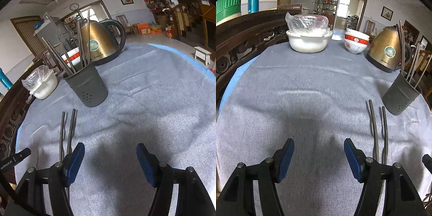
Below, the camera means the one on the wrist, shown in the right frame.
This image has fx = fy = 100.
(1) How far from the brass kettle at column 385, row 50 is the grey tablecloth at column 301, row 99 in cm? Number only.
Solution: 39.5
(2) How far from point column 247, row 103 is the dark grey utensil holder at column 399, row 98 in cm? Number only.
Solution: 35.7
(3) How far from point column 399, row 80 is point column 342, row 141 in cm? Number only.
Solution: 19.3
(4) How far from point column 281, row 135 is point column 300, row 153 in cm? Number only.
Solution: 4.5
